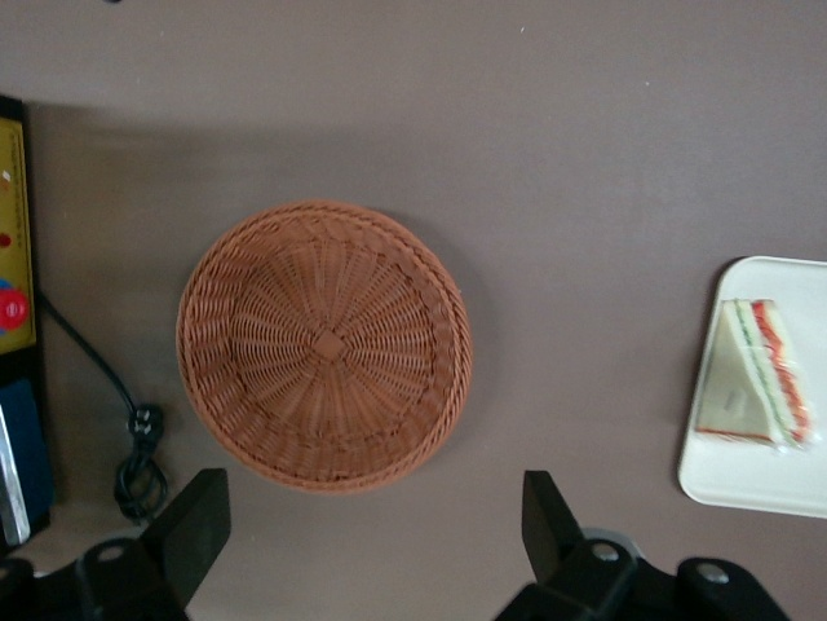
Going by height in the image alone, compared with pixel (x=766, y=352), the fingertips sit lower.
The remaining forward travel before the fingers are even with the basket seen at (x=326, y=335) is 36.6 centimeters.
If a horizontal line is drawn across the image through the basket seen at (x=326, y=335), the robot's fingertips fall below it.
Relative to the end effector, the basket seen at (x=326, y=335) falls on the left.
